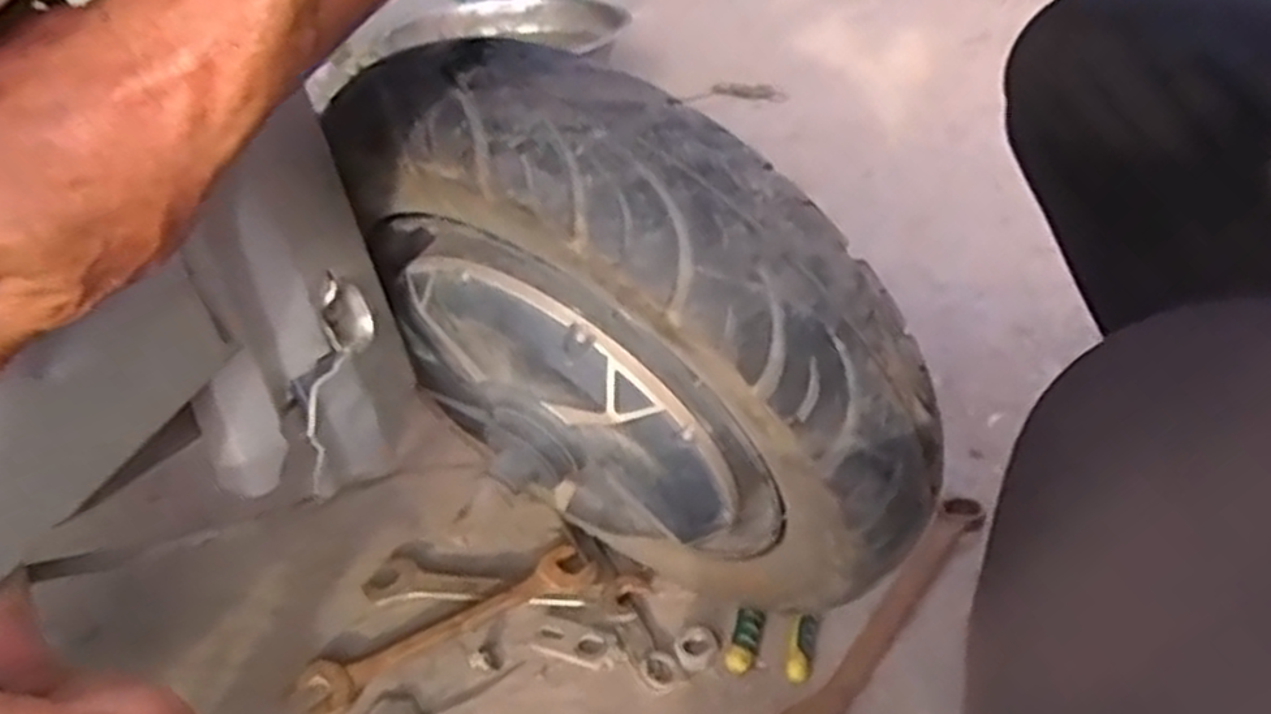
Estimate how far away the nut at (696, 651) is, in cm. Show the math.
Endpoints: (696, 625), (696, 672)
Actual span ≈ 2.9 cm
Span in pixels = 672 − 625 = 47 px
Focal length ≈ 960 px
Depth = focal length × actual span / span in pixels = 960 × 2.9 / 47 = 59.2 cm
